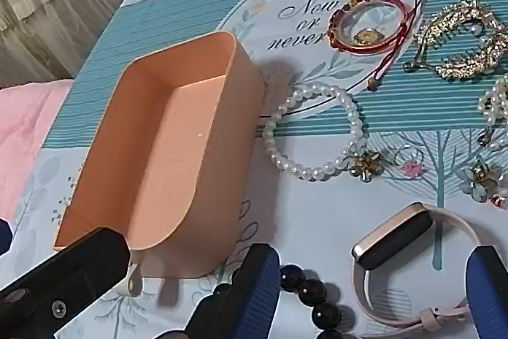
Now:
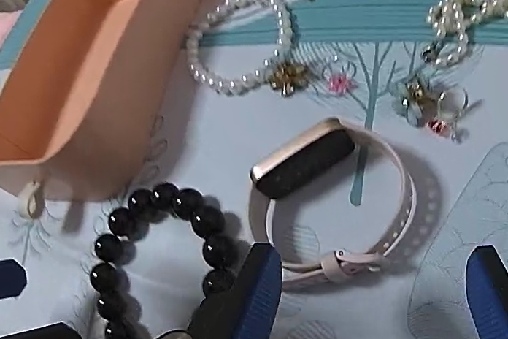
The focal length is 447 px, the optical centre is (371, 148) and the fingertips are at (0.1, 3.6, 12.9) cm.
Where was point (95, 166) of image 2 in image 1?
[190, 247]
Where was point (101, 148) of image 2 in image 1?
[195, 231]
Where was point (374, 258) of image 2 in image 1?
[461, 310]
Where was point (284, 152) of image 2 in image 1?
[379, 233]
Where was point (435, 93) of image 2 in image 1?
[494, 175]
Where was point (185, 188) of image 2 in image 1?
[286, 264]
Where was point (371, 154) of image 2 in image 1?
[445, 228]
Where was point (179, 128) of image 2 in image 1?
[267, 211]
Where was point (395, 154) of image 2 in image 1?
[468, 226]
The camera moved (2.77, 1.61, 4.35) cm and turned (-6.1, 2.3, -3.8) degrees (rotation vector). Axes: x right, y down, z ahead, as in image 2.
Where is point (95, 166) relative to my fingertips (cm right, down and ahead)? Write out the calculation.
In image 1: (190, 247)
Lens distortion: too large to triangulate
Depth: about 19.6 cm
Right of the camera: about -14.1 cm
Down from the camera: about 0.9 cm
From the fingertips = (right, down, depth) - fingertips = (-14.1, 0.9, 19.6) - (0.1, 3.6, 12.9) = (-14.2, -2.7, 6.7) cm
Between the fingers? no
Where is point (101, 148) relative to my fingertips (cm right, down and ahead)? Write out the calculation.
In image 1: (195, 231)
Lens distortion: too large to triangulate
Depth: about 19.4 cm
Right of the camera: about -13.5 cm
Down from the camera: about 0.0 cm
From the fingertips = (right, down, depth) - fingertips = (-13.5, 0.0, 19.4) - (0.1, 3.6, 12.9) = (-13.6, -3.6, 6.5) cm
Between the fingers? no
